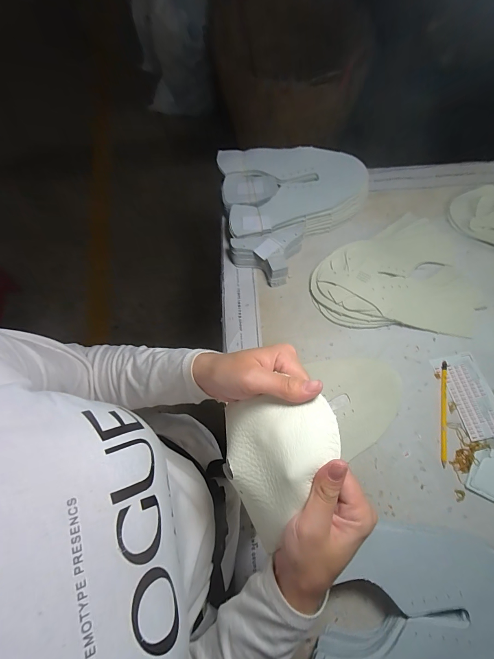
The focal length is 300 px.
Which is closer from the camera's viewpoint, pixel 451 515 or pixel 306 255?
pixel 451 515

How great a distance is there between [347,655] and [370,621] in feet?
0.205

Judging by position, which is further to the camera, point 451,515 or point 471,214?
point 471,214

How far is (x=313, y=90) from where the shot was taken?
53.40 inches

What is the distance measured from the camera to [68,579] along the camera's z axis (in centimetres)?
15.8

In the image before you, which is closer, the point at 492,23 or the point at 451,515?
the point at 451,515

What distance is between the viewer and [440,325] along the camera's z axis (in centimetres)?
51.6

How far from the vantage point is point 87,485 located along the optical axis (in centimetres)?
19.1

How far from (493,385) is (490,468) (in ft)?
0.462

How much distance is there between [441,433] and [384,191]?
1.729 feet

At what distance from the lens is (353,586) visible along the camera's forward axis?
0.375 metres

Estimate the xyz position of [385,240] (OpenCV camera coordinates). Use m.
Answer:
(0.283, -0.171, 0.590)

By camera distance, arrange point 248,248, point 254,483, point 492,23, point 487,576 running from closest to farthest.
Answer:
point 254,483 < point 487,576 < point 248,248 < point 492,23

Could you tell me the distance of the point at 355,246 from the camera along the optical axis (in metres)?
0.571

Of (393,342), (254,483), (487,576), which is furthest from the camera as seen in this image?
(393,342)

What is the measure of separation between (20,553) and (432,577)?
43.2 cm

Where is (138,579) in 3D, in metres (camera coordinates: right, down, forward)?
(-0.065, 0.156, 0.181)

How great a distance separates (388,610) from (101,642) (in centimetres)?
39.6

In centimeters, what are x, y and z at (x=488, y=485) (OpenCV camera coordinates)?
(37.3, 24.1, 39.2)

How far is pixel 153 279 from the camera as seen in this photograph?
2.345 metres

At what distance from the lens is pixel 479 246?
57.7 centimetres

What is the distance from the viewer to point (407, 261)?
57.4 cm

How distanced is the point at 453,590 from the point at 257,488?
333mm
